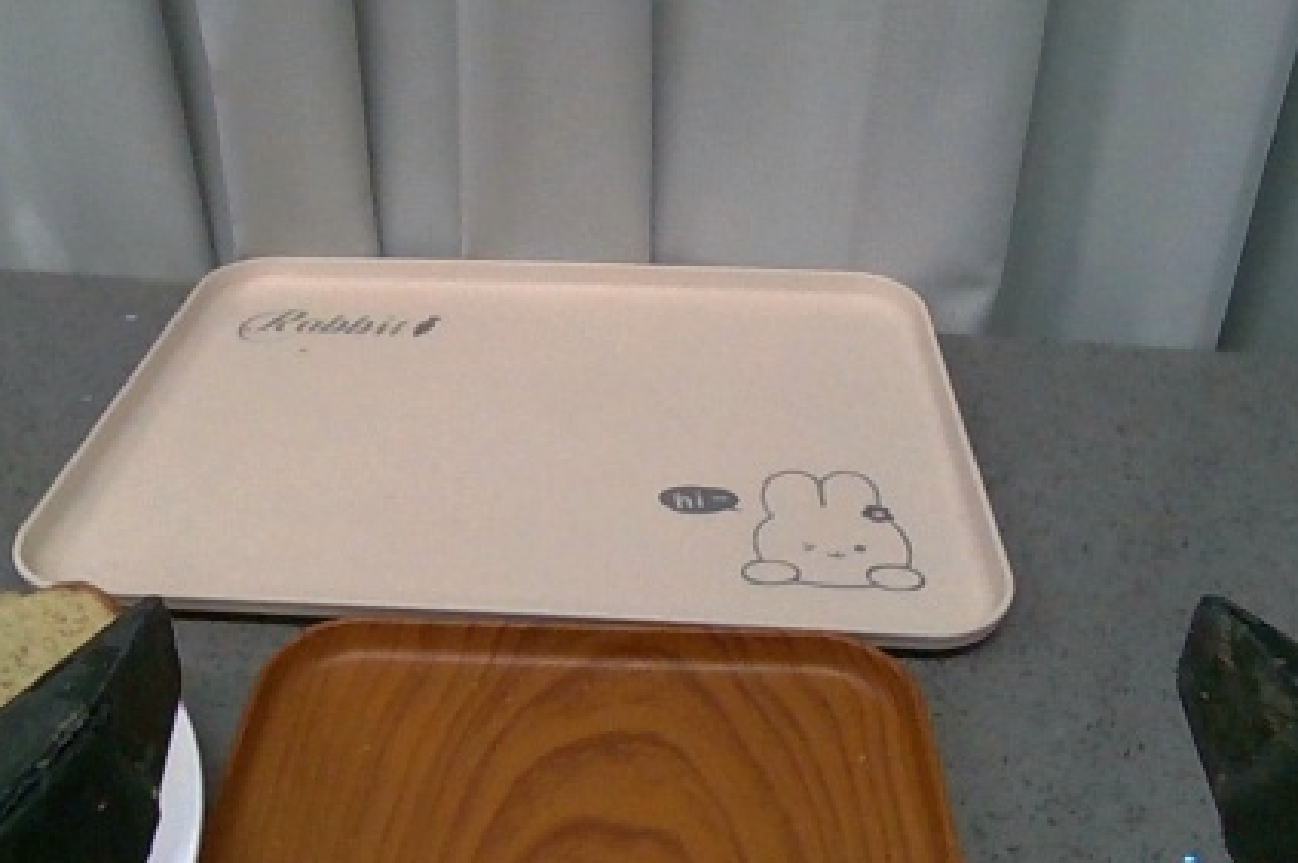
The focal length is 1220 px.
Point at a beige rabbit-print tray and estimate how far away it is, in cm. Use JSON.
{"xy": [347, 433], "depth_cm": 55.1}
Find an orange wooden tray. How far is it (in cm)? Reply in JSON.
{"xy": [503, 846], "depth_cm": 36.5}
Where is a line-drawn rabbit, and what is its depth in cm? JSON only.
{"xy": [831, 530], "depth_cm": 48.6}
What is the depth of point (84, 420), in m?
0.565
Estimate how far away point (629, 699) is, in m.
0.413
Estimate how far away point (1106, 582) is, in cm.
46.1
